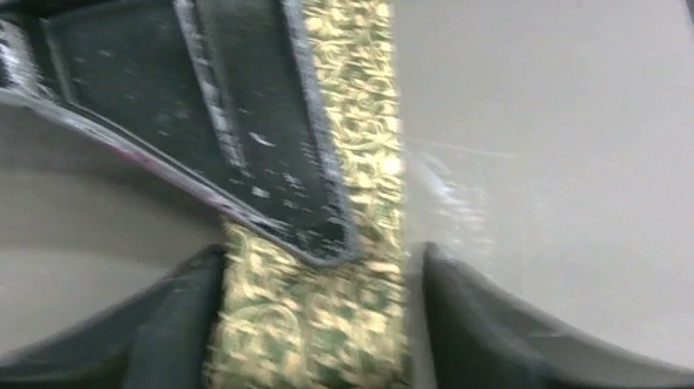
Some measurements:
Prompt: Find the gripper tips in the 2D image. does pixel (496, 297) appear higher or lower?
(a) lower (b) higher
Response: a

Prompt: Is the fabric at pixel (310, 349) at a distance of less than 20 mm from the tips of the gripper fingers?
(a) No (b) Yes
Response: a

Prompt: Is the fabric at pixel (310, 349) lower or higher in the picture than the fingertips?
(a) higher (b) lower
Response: b

